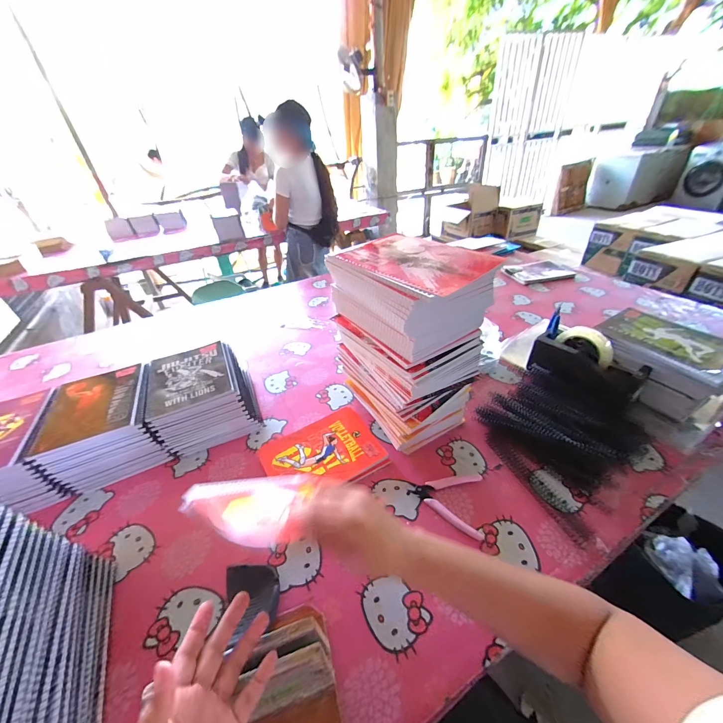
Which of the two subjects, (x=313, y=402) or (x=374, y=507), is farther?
(x=313, y=402)

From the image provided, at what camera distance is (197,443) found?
1.943 ft

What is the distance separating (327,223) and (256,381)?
1382 millimetres

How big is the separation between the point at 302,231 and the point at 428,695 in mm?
1904

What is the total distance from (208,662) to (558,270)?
1.47 metres

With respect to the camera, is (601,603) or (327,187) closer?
(601,603)

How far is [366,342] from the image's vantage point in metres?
0.48

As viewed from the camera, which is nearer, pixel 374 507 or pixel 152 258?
pixel 374 507

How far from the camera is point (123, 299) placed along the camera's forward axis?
2.02 metres

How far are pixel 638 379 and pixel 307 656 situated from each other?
2.238 ft

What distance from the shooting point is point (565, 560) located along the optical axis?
0.42m

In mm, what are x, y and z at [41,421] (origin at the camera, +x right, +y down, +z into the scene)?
(-562, 104, 538)

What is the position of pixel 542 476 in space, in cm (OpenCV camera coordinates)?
(30.3, 19.3, 51.4)

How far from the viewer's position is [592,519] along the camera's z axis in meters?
0.46

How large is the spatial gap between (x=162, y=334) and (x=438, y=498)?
104.9cm

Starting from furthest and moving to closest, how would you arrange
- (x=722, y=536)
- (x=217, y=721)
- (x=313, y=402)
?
(x=722, y=536) > (x=313, y=402) > (x=217, y=721)

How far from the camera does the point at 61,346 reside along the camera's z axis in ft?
3.22

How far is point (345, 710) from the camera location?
324mm

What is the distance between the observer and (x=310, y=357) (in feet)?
2.74

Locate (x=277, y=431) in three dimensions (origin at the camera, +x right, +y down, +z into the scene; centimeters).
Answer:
(-17.5, 14.5, 63.6)

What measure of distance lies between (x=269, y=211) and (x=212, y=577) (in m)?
1.96

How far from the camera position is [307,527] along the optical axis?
0.877 ft

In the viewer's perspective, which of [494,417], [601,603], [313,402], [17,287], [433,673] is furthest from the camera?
[17,287]
